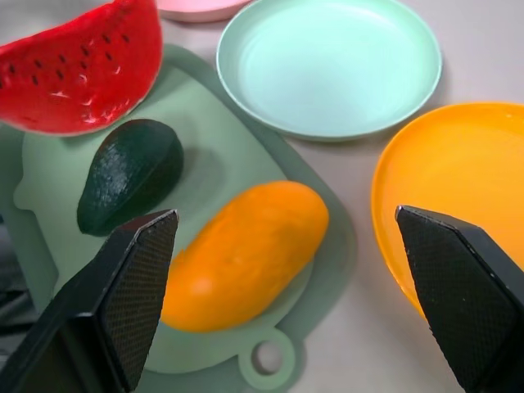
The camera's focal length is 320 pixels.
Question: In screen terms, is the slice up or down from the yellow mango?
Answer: Up.

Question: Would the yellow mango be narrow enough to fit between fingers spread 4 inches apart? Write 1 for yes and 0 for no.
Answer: 1

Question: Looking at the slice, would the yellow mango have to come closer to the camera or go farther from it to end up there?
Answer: Farther.

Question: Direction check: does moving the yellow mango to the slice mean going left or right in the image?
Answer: Left.

